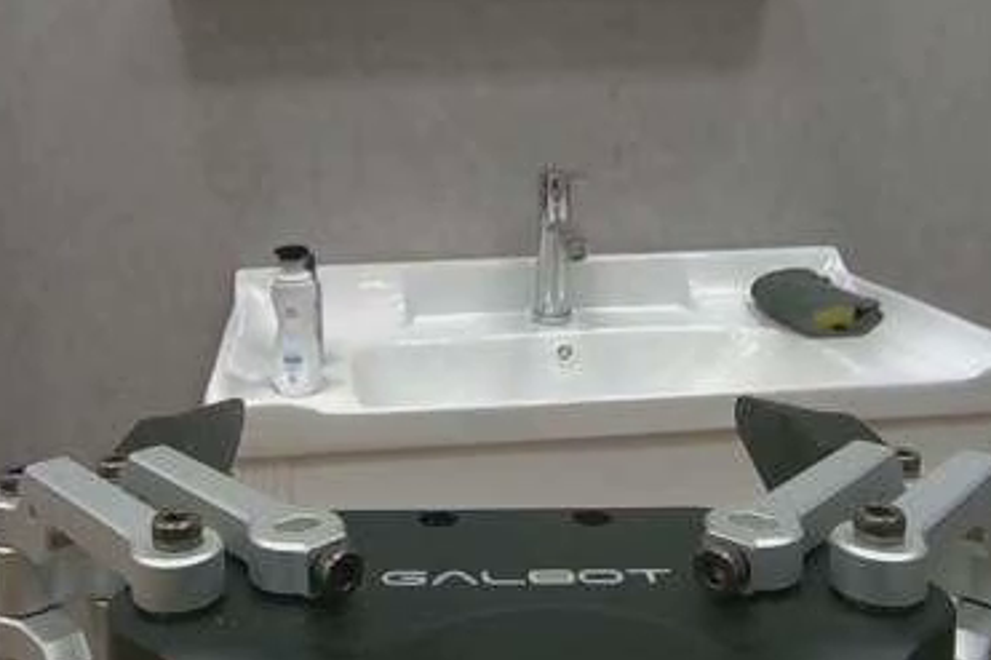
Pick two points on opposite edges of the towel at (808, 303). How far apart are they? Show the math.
Real size ≈ 14.6 cm
Edge pixels: (757, 279), (865, 331)
Size in the image = √((865 − 757)² + (331 − 279)²) = 120 px
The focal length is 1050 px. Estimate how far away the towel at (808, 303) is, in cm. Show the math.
Distance from the camera = focal length × real size / size in the image = 1050 × 14.6 / 120 = 127.8 cm
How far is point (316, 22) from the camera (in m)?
1.333
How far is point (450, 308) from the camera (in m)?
1.362
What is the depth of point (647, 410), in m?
0.943
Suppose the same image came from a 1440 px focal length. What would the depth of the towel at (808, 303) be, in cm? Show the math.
Distance from the camera = focal length × real size / size in the image = 1440 × 14.6 / 120 = 175.2 cm
